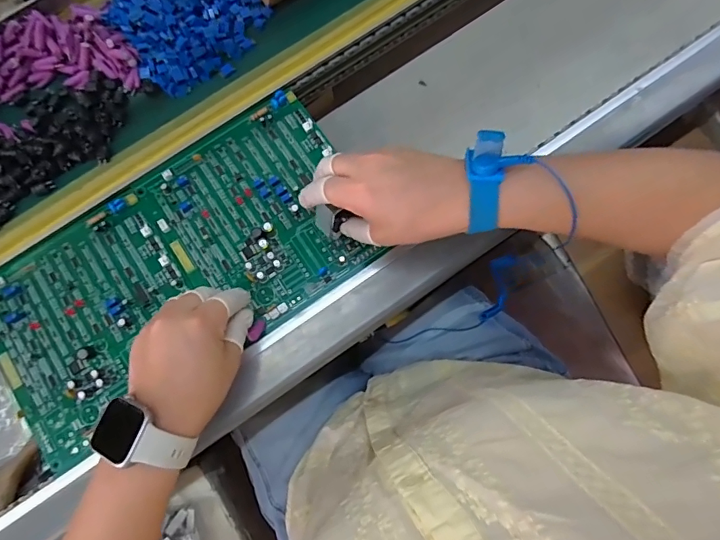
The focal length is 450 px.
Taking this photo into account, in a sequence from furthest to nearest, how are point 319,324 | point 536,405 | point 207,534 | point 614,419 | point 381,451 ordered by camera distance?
point 207,534, point 319,324, point 381,451, point 536,405, point 614,419

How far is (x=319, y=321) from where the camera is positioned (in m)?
0.384

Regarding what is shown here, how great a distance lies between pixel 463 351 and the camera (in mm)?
518

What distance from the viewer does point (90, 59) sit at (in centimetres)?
41.3

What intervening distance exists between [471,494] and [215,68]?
405mm

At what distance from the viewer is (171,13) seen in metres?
0.413

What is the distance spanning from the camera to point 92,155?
15.36 inches

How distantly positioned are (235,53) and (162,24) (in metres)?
0.072

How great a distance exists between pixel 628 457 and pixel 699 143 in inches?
24.96

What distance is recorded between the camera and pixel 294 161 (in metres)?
0.422

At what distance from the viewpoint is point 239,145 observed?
1.381 ft

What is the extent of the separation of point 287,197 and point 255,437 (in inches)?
11.53

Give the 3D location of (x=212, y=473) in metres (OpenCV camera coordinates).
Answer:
(-0.196, 0.269, 0.582)

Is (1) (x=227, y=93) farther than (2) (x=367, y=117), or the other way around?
(2) (x=367, y=117)

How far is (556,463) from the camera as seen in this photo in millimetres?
259

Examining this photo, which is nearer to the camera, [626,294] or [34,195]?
[34,195]

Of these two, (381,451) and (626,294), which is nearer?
(381,451)

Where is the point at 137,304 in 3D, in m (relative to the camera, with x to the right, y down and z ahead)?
(-0.199, 0.030, 0.386)

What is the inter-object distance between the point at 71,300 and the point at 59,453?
5.12 inches

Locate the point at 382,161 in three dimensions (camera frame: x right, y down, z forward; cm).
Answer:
(1.5, -7.6, 32.0)

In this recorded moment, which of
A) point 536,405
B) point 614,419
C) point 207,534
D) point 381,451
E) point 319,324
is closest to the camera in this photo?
point 614,419

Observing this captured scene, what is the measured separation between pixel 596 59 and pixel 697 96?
172 mm

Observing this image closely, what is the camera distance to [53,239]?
392 millimetres
